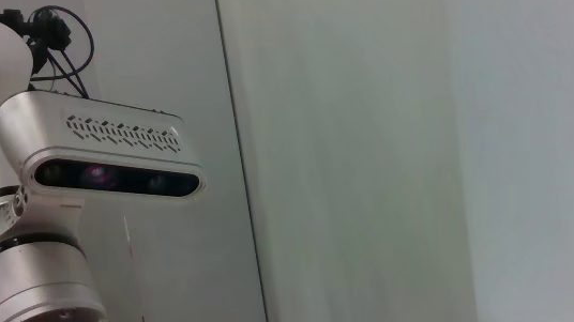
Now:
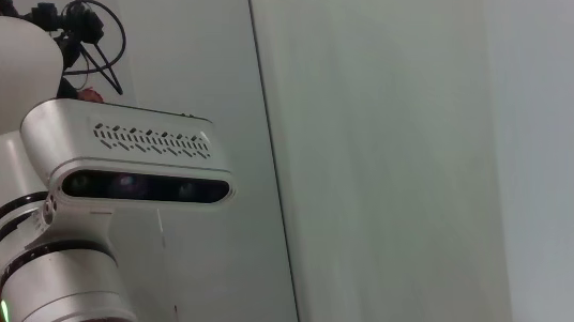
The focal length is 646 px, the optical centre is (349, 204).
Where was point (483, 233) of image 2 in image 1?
[449, 236]
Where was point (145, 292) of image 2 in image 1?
[111, 298]
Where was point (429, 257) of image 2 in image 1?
[397, 260]
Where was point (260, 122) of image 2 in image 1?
[229, 127]
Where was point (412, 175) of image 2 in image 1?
[380, 180]
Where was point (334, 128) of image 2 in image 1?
[303, 134]
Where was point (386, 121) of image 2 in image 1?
[354, 127]
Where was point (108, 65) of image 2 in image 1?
[75, 72]
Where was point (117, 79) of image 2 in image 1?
[83, 86]
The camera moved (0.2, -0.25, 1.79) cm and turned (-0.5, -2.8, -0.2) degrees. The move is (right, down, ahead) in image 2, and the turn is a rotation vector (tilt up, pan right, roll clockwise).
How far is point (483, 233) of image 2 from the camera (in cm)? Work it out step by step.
Match in image 1: (449, 236)
Lens distortion: small
With the camera's turn undone = (449, 236) rotated by (0.5, 2.8, 0.2) degrees = (481, 231)
Parallax in x = 481 - 483 = -2 px, too small to triangulate
Estimated depth ≈ 96.4 cm
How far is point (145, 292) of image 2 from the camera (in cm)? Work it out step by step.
Match in image 1: (111, 298)
Lens distortion: small
With the camera's turn undone = (111, 298) rotated by (0.5, 2.8, 0.2) degrees = (146, 290)
Parallax in y = 290 - 292 = -2 px, too small to triangulate
Estimated depth ≈ 166.0 cm
